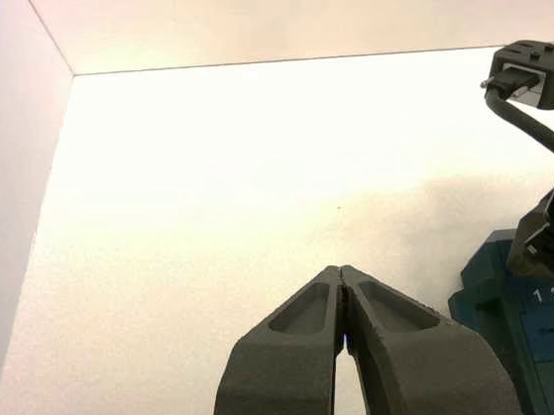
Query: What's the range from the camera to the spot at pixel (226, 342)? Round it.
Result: 42 cm.
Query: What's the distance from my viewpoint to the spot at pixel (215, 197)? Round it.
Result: 50 cm.
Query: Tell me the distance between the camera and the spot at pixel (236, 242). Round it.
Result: 47 cm.
